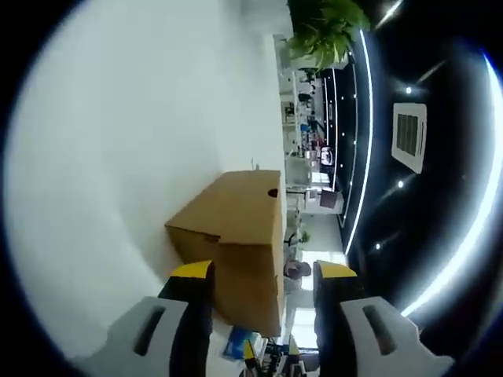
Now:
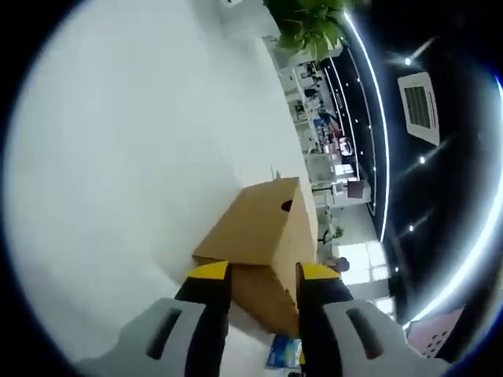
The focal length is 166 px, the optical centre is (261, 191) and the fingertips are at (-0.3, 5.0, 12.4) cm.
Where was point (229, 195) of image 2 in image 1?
[208, 176]
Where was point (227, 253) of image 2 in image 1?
[204, 227]
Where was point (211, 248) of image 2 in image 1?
[186, 221]
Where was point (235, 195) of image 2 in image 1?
[214, 177]
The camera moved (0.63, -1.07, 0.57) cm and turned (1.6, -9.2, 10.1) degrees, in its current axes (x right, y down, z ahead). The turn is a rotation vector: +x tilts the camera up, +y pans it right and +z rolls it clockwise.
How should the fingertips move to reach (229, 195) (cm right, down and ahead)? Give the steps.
Match in image 1: (208, 176)
Lens distortion: small
Corrected for the turn = (208, 176) rotated by (-1.6, 9.2, -10.1) degrees = (235, 188)
Shift in y = 188 - 195 = -7 px, too small to triangulate
Depth by eye ≈ 23.6 cm
Right of the camera = (x - centre x) * depth / focal length = (229 - 261) * 23.6 / 166 = -4.5 cm
Down from the camera = (y - centre y) * depth / focal length = (195 - 191) * 23.6 / 166 = 0.6 cm
Offset = (right, down, depth) - fingertips = (-4.5, 0.6, 23.6) - (-0.3, 5.0, 12.4) = (-4.2, -4.4, 11.2) cm
If I closed now, would that point be between the fingertips? no
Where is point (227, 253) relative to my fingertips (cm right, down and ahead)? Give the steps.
Match in image 1: (204, 227)
Lens distortion: too large to triangulate
Depth by eye ≈ 13.9 cm
Right of the camera ≈ -3.0 cm
Down from the camera ≈ 5.5 cm
Offset = (right, down, depth) - fingertips = (-3.0, 5.5, 13.9) - (-0.3, 5.0, 12.4) = (-2.7, 0.5, 1.5) cm
If I closed now, would that point be between the fingertips? maybe
